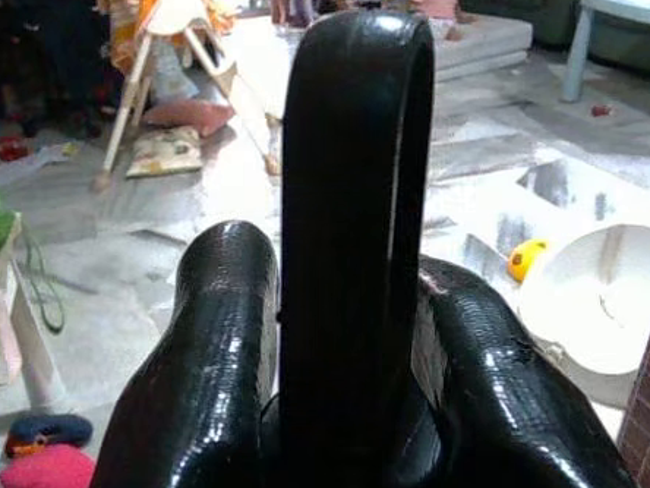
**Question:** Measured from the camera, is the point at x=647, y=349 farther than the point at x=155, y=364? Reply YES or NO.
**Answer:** YES

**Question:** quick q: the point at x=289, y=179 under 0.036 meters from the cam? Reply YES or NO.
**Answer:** NO

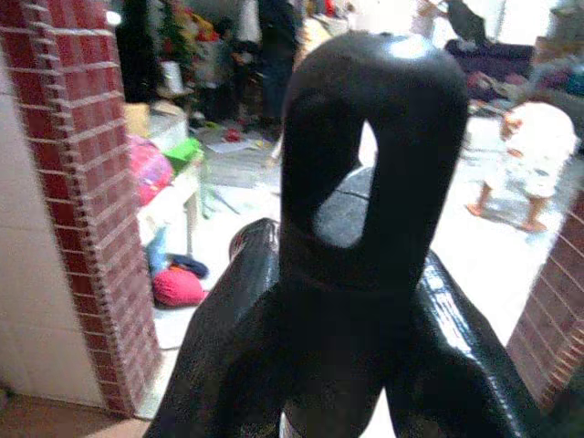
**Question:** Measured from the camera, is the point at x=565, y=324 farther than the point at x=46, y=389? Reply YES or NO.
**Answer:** NO

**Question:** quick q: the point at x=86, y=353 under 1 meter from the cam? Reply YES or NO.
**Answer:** YES

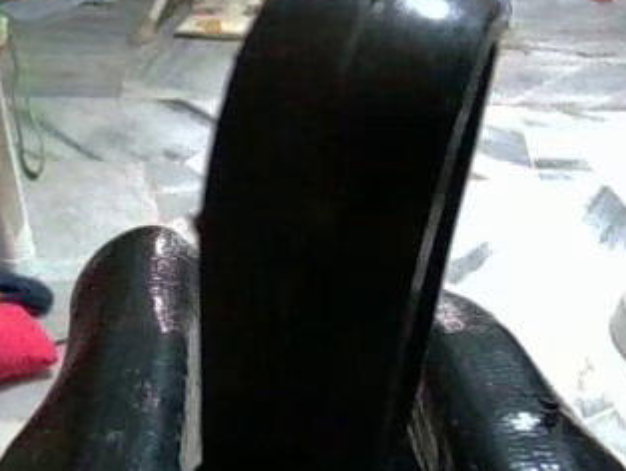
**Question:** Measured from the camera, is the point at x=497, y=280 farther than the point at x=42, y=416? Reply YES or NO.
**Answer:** YES

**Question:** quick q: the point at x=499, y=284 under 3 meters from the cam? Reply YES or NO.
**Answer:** YES

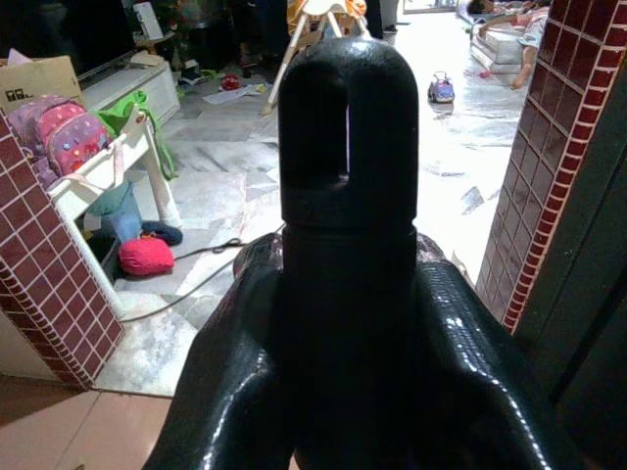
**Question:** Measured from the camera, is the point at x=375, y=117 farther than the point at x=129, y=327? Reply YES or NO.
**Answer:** NO

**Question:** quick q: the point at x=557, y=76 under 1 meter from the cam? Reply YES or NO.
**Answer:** YES

